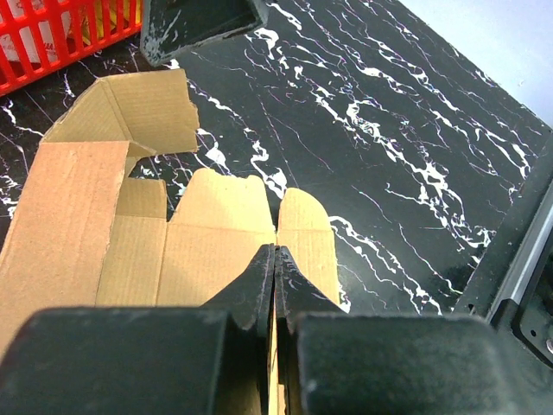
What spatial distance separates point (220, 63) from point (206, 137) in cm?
9.9

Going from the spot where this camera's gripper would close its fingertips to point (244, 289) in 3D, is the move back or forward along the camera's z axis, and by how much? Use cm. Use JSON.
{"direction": "back", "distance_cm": 5.7}

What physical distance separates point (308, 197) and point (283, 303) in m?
0.238

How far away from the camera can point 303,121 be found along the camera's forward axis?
1.170 ft

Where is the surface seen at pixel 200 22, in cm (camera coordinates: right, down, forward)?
(-4.0, -9.8, 17.3)

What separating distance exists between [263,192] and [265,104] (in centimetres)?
10.6

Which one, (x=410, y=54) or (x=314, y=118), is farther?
(x=410, y=54)

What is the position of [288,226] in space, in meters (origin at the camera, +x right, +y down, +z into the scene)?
(0.009, 0.014, 0.295)

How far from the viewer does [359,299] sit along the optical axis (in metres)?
0.288

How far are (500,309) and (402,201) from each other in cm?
13.7

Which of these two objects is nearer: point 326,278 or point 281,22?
point 326,278

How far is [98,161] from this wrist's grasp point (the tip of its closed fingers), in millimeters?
104

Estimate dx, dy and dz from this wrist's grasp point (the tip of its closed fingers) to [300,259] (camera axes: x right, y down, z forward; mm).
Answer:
(21, 22, 134)

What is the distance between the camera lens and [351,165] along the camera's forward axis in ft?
1.147

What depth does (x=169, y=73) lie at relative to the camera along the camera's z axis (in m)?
0.214

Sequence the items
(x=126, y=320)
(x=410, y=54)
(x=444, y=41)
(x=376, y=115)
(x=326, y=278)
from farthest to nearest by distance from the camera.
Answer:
(x=444, y=41) → (x=410, y=54) → (x=376, y=115) → (x=326, y=278) → (x=126, y=320)

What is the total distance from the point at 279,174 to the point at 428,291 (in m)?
0.176

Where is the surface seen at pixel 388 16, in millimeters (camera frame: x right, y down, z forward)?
(163, -286, 492)

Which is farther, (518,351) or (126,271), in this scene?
(518,351)

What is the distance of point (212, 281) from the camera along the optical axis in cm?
25.9

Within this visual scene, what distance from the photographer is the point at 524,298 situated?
0.323 m

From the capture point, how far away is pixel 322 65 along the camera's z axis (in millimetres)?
404

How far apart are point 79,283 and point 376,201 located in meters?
0.269

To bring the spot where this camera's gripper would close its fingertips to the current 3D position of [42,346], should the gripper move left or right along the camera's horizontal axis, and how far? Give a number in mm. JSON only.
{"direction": "left", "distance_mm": 20}

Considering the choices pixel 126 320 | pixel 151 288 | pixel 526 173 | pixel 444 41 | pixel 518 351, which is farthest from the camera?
pixel 444 41

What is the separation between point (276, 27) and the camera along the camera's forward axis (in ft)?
1.348

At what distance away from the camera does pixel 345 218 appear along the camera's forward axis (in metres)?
0.319
